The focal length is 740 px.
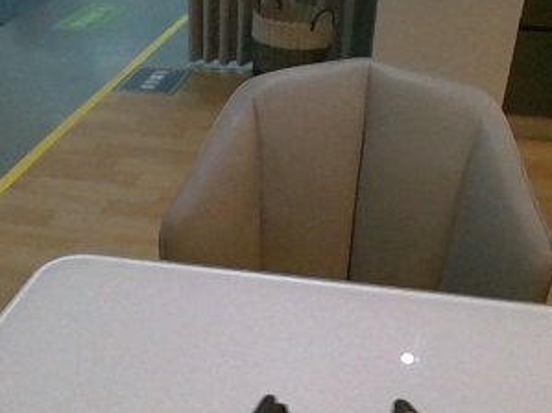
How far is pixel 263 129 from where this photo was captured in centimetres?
90.4

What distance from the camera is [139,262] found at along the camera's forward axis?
0.864 meters

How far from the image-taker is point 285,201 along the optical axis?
0.919m

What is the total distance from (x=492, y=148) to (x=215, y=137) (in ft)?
1.090

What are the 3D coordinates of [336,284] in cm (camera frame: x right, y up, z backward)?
(6.9, -9.0, -83.4)

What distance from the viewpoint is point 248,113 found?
901 millimetres

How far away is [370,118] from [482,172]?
0.150 m

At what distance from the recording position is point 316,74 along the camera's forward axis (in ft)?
2.990

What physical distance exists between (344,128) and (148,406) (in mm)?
436

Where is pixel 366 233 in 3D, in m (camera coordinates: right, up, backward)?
(0.114, -0.035, -0.936)

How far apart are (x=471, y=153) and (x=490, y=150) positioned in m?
0.022

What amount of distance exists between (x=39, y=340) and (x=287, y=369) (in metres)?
0.244

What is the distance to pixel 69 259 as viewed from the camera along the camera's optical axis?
2.835ft

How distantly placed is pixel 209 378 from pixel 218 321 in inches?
3.96

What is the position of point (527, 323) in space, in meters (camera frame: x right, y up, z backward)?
(0.260, -0.122, -0.759)

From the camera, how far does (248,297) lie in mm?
805

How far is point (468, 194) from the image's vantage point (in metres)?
0.902

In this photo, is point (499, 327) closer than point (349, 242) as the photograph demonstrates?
Yes

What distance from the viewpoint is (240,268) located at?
92.3 centimetres
